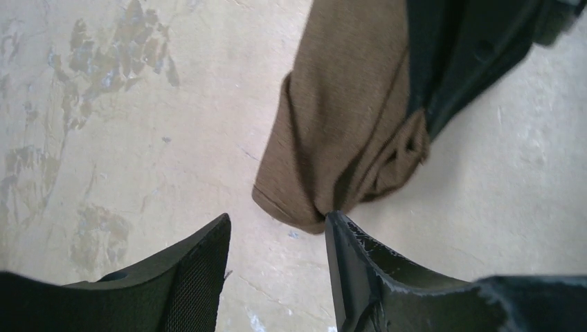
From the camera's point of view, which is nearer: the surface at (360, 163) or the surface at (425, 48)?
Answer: The surface at (425, 48)
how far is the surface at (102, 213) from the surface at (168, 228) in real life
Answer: About 0.092 m
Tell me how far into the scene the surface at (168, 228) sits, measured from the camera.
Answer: About 0.287 m
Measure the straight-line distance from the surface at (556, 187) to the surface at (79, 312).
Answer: About 0.243 m
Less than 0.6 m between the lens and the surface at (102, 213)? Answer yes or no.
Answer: Yes
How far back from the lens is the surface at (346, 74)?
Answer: About 0.225 m
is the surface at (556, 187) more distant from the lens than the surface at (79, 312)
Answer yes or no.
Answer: Yes
